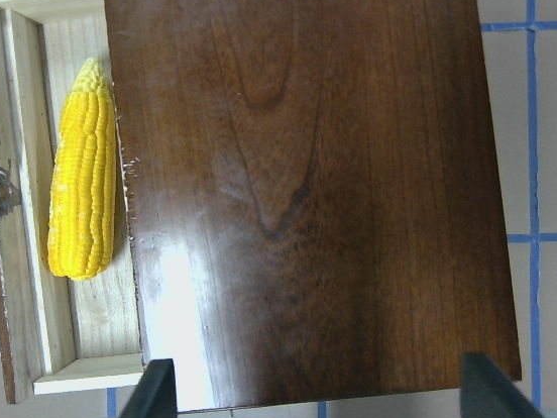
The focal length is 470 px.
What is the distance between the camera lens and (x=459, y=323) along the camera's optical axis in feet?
1.059

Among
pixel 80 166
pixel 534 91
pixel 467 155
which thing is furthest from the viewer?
pixel 534 91

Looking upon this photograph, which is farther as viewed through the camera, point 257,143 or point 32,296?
point 32,296

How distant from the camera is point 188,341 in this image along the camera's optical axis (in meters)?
0.326

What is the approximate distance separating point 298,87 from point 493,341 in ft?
0.724

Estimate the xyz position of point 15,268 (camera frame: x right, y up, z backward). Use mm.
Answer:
(-209, -47, -372)

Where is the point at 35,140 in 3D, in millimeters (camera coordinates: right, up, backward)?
(-208, 59, -400)

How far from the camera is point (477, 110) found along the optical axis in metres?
0.320

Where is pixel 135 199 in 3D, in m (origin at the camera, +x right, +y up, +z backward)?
(-0.099, 0.007, -0.325)

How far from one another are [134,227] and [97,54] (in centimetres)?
19.4

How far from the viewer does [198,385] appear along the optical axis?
326 millimetres

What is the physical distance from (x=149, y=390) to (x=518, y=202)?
0.518 m

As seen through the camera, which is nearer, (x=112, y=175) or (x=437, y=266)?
(x=437, y=266)

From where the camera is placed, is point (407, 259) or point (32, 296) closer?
point (407, 259)

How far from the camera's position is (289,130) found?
323 mm

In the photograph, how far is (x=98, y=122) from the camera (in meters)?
0.381

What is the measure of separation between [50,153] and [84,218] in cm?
9.0

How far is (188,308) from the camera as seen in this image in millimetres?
325

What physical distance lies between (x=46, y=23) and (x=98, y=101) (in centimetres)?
11.1

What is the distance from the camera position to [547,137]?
0.538 m

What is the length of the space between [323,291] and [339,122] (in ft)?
0.383

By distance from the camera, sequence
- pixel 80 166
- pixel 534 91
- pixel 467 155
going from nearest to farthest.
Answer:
pixel 467 155 → pixel 80 166 → pixel 534 91

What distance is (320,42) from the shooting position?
32.2 centimetres
